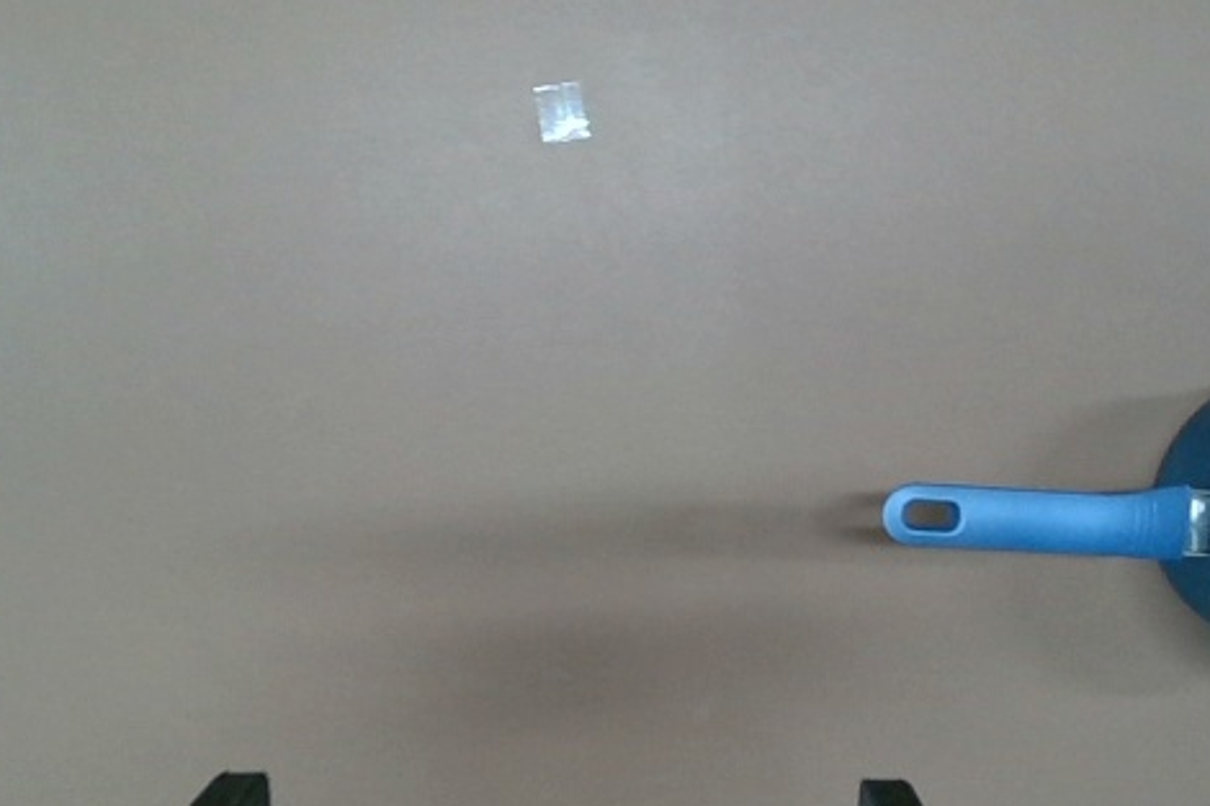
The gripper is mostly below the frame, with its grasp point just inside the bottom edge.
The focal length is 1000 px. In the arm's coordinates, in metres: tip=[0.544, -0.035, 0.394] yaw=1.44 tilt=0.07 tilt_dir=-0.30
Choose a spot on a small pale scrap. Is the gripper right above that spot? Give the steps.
Small pale scrap: at (562, 112)
Where the gripper would land: (621, 419)
Error right in the image ≈ -0.029 m
Error up in the image ≈ 0.170 m
Image right, in the arm's axes = (cos(yaw), sin(yaw)) = (cos(1.44), sin(1.44)) = (0.130, 0.991)
Image up, in the arm's axes = (-sin(yaw), cos(yaw)) = (-0.991, 0.130)
Move = error right × image right + error up × image up = -0.029 × (0.130, 0.991) + 0.170 × (-0.991, 0.130) = (-0.172, -0.007) m
Target = tip + move = (0.544, -0.035) + (-0.172, -0.007) = (0.372, -0.042) m
Distance to move = √((-0.172)² + (-0.007)²) = 0.172 m
Lined up (within 0.02 m)? 0.172 ≥ 0.02, so no
